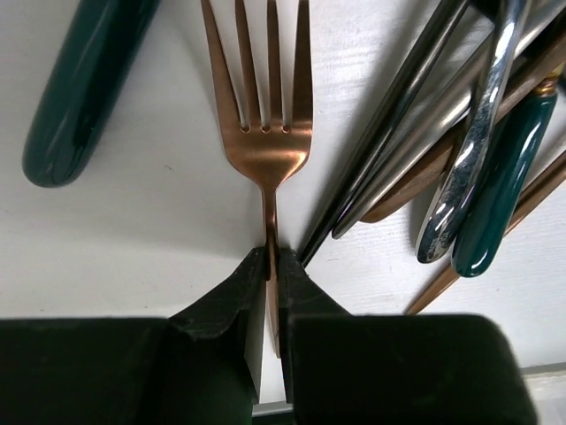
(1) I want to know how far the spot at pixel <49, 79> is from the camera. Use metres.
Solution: 0.088 m
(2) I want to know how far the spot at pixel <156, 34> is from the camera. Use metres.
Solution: 0.082 m
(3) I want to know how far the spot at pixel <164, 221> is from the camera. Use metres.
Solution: 0.130 m
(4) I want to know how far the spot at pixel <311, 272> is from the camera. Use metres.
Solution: 0.164 m
